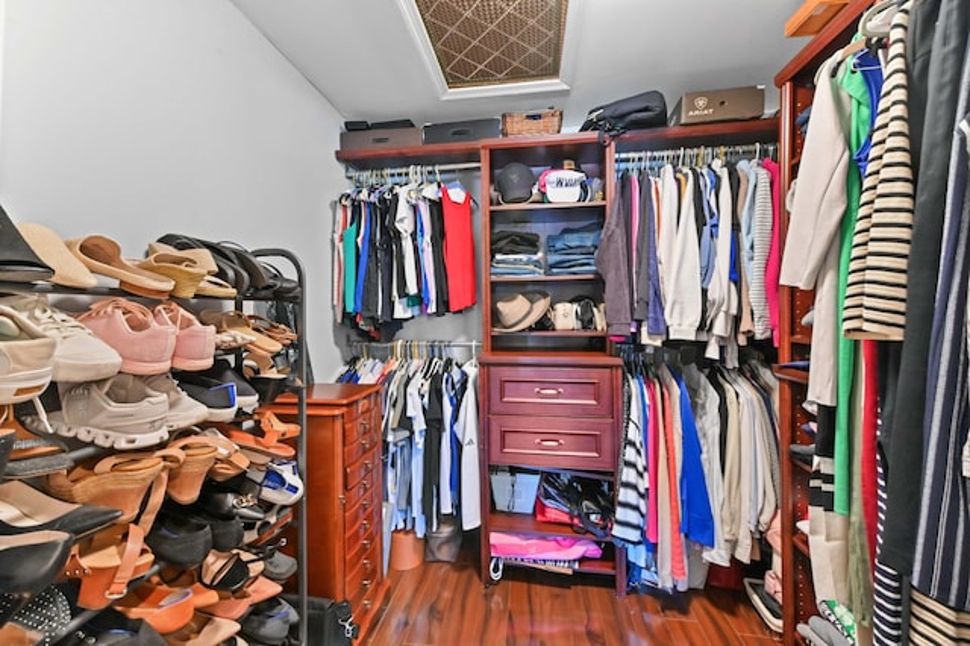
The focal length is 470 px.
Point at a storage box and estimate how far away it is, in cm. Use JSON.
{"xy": [719, 105], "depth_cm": 189.2}
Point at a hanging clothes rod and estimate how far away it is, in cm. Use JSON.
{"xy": [696, 153], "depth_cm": 203.4}
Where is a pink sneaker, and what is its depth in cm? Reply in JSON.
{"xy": [132, 335], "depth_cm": 86.1}
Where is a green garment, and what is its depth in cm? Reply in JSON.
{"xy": [852, 366], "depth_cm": 98.5}
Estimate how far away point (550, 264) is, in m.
2.073
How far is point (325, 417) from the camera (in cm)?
146.0
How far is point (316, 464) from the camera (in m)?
1.471
